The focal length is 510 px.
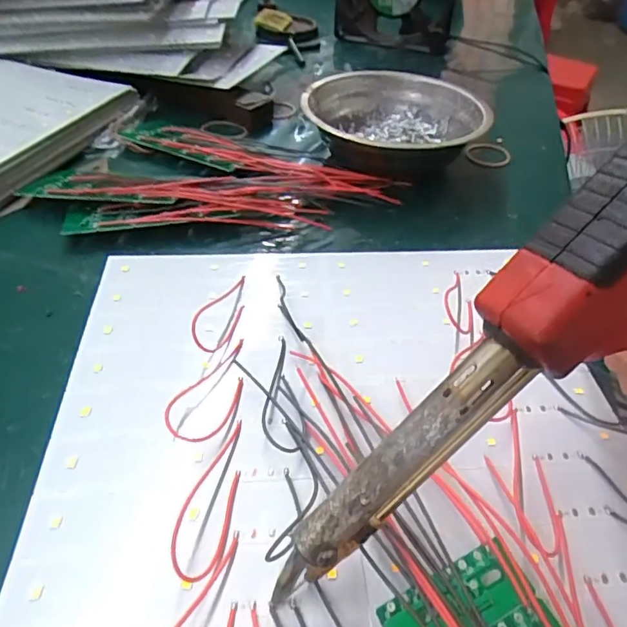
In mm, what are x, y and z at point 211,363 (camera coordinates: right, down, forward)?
(-46, 23, 232)

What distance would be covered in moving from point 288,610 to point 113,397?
0.372 feet

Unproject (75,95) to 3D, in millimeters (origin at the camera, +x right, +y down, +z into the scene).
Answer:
(-183, -168, 394)

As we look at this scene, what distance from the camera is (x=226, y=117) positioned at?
40.7cm

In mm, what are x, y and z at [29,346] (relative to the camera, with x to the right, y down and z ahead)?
(-134, 15, 241)

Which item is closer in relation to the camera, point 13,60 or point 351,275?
point 351,275

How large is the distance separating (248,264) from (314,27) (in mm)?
434

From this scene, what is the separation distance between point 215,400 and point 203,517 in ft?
0.164

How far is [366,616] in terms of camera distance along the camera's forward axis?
0.537 ft

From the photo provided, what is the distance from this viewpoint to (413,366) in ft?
0.786

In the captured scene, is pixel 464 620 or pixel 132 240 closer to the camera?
pixel 464 620

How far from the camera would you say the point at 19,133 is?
0.341m

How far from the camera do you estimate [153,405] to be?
0.219m

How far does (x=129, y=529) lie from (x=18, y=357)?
0.343 ft

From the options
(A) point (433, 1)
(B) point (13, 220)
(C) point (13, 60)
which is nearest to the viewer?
(B) point (13, 220)

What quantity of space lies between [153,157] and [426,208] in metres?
0.196

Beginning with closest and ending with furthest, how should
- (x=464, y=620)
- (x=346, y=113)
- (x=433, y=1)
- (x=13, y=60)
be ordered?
(x=464, y=620)
(x=346, y=113)
(x=13, y=60)
(x=433, y=1)

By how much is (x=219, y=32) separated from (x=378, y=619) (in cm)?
41.9

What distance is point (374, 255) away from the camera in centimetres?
29.6

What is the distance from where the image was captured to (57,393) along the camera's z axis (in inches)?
8.73

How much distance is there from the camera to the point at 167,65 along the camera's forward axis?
41.9 cm

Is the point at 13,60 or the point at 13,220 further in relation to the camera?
the point at 13,60

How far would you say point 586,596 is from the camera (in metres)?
0.171
